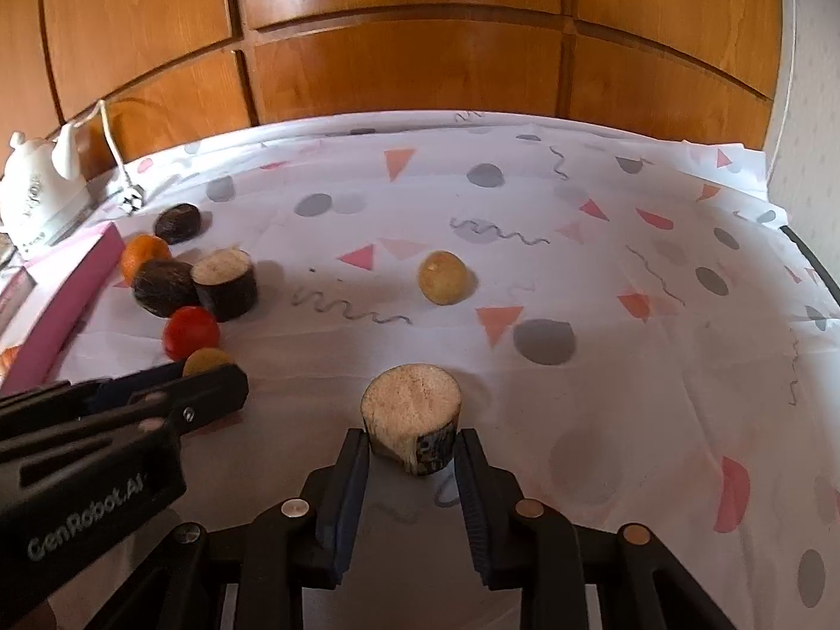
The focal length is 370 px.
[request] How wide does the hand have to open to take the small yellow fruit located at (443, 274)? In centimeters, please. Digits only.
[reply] 2.5
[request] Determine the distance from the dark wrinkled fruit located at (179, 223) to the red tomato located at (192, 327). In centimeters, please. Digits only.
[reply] 14.7
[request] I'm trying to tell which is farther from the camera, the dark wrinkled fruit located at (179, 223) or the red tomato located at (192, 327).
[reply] dark wrinkled fruit
